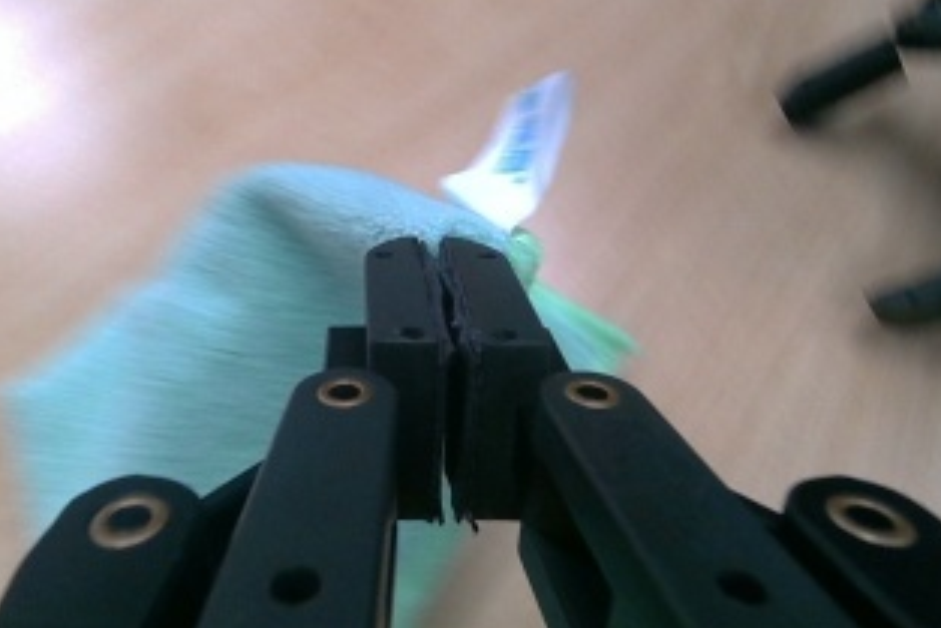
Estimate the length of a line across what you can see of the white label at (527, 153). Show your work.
Real size: about 3.0 cm
Endpoints: (497, 126), (551, 174)
Size in pixels = sqrt((551 - 497)^2 + (174 - 126)^2) = 72 px
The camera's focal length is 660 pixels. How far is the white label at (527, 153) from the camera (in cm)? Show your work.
Distance from the camera = focal length * real size / size in pixels = 660 * 3.0 / 72 = 27.5 cm
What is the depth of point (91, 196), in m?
0.243
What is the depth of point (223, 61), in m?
0.282
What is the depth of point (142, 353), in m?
0.208
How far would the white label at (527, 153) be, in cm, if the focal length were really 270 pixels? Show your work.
Distance from the camera = focal length * real size / size in pixels = 270 * 3.0 / 72 = 11.2 cm
